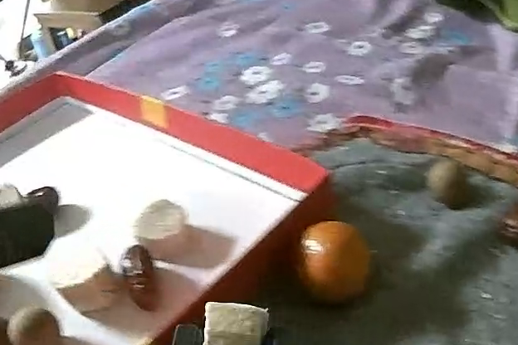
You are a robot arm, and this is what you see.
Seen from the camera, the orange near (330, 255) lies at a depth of 20 cm.
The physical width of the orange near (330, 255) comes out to 3 cm.
